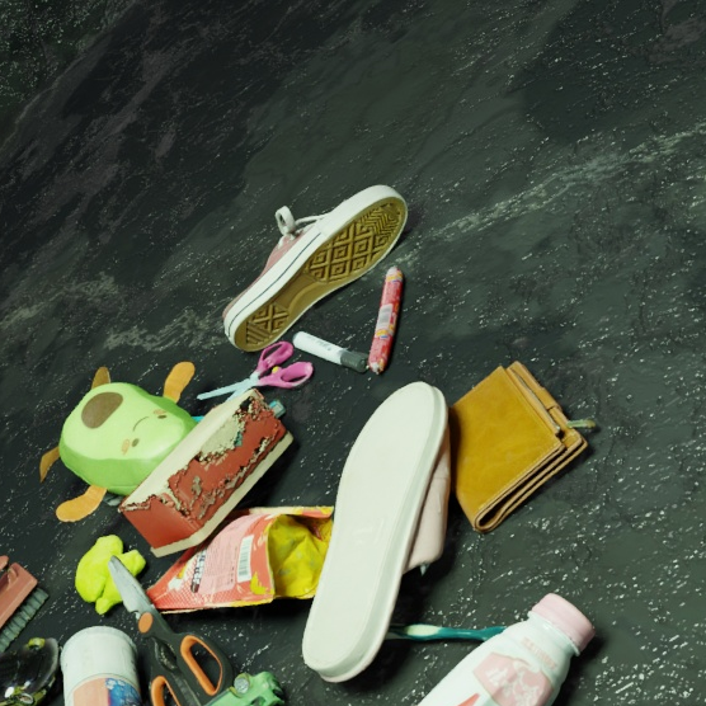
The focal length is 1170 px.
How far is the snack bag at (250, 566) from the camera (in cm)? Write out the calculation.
Opposite edges: (146, 590), (320, 574)
Physical size across the view ~ 15.6 cm
Size in the image = sqrt((320 - 146)**2 + (590 - 574)**2) = 175 px
Distance = focal length * physical size / size in the image = 1170 * 15.6 / 175 = 104.3 cm
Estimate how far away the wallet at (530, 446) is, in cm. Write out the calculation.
Opposite edges: (472, 527), (593, 422)
Physical size across the view ~ 12.7 cm
Size in the image = sqrt((593 - 472)**2 + (527 - 422)**2) = 160 px
Distance = focal length * physical size / size in the image = 1170 * 12.7 / 160 = 92.9 cm
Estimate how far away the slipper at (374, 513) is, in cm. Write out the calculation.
Opposite edges: (421, 382), (349, 679)
Physical size across the view ~ 24.3 cm
Size in the image = sqrt((421 - 349)**2 + (679 - 382)**2) = 306 px
Distance = focal length * physical size / size in the image = 1170 * 24.3 / 306 = 92.9 cm
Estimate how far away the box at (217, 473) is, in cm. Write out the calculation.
Opposite edges: (276, 404), (145, 540)
Physical size across the view ~ 17.8 cm
Size in the image = sqrt((276 - 145)**2 + (540 - 404)**2) = 189 px
Distance = focal length * physical size / size in the image = 1170 * 17.8 / 189 = 110.2 cm
